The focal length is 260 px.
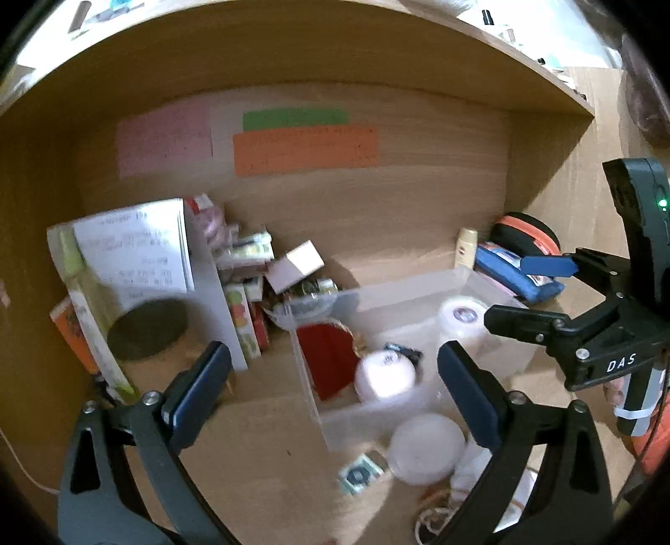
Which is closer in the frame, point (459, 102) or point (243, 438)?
point (243, 438)

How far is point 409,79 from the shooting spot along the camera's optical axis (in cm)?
28.0

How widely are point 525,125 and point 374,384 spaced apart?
54.0cm

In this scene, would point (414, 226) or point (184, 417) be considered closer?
point (184, 417)

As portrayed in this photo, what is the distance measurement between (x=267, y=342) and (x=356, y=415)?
178 mm

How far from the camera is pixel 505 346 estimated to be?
189 mm

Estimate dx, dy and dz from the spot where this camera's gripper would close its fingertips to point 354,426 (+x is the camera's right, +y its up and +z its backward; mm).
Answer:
(16, -85, -43)

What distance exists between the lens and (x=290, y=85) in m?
0.281

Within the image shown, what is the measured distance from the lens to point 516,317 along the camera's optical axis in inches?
4.61

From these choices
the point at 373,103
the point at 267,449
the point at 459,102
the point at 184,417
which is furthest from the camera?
the point at 459,102

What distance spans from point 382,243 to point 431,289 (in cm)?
12.1

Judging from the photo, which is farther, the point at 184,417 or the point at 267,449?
the point at 267,449

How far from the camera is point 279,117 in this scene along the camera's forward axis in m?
0.298

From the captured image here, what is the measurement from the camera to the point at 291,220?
1.193 ft

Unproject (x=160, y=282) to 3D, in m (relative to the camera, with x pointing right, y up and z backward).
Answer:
(-0.142, -0.010, -0.176)

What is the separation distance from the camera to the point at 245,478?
0.162 m

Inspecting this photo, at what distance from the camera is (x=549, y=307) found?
343 mm

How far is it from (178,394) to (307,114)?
35.0 centimetres

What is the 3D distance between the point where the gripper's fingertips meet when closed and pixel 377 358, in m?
0.126

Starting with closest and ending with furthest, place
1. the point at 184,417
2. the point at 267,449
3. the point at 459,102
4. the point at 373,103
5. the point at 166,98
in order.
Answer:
the point at 184,417
the point at 267,449
the point at 166,98
the point at 373,103
the point at 459,102

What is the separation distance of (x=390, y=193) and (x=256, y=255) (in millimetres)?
239

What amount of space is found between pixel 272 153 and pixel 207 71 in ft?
0.490

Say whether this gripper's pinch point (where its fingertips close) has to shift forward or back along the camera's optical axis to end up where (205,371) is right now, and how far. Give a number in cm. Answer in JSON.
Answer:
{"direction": "back", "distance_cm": 4.8}

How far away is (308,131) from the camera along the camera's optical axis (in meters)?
0.318

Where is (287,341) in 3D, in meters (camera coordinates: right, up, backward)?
(-0.064, -0.095, -0.338)

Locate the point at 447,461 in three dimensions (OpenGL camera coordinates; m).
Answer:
(0.087, -0.148, -0.145)

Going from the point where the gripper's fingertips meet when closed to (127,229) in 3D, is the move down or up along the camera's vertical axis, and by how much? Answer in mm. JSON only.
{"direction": "up", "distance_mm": 68}
